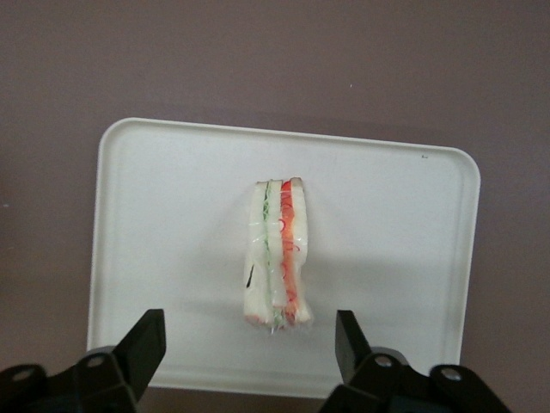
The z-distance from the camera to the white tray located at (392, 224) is 32.9 centimetres.
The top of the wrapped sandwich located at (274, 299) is 7.4 centimetres above the table.
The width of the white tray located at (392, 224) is 26.0 centimetres.
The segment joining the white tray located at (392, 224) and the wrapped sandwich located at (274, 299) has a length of 14.5 centimetres.
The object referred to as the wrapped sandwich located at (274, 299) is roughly 12.9 centimetres long.
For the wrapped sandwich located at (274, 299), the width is 5.2 centimetres.
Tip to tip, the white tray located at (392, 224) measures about 37.0 centimetres.
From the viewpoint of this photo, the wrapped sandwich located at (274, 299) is 26.2 centimetres away.
